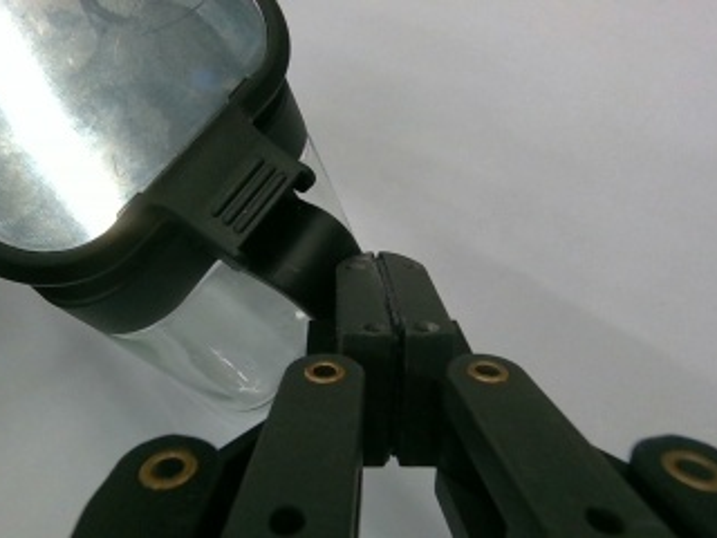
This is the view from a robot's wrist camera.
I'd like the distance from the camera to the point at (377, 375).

I'd say 3.0 in.

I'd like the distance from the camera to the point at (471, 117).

I'd say 8.0 in.

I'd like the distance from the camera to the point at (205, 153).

I'd say 3.7 in.

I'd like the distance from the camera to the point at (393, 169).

I'd say 7.8 in.

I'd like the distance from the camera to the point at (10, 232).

I'd say 3.5 in.

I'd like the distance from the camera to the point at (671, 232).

I'd say 6.1 in.

